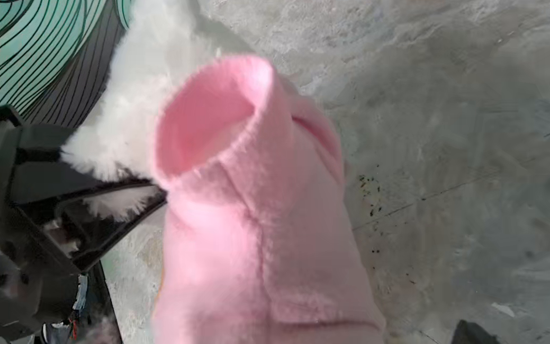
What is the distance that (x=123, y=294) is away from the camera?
41.7 centimetres

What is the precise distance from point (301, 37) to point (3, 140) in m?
0.273

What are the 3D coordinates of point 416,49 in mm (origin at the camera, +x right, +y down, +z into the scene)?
(116, -94, 285)

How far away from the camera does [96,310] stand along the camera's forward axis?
42.1 cm

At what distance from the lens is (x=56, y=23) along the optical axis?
21.67 inches

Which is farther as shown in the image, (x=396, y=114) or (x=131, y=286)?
(x=131, y=286)

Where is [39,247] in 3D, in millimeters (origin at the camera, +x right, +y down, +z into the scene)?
(-114, 34, 179)

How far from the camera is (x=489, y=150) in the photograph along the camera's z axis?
236 mm

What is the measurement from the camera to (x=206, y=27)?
0.165 meters

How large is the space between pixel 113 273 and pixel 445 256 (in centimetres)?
37.1

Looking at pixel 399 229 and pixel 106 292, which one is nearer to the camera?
pixel 399 229

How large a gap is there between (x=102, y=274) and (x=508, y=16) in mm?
483

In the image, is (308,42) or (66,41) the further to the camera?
(66,41)

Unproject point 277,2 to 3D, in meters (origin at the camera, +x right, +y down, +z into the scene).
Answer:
(0.003, -0.185, 0.402)

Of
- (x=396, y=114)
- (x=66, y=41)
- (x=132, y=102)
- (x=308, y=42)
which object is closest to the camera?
(x=132, y=102)

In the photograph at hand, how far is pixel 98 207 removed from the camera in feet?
0.625

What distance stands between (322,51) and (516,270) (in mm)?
230

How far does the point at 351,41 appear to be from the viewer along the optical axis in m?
0.326

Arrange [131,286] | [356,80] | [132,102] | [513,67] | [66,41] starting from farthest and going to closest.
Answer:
[66,41] > [131,286] > [356,80] > [513,67] > [132,102]

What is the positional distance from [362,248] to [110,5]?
552 mm

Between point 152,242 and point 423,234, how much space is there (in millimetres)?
293

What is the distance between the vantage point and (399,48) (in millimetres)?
293

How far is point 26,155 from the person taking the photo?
0.176m
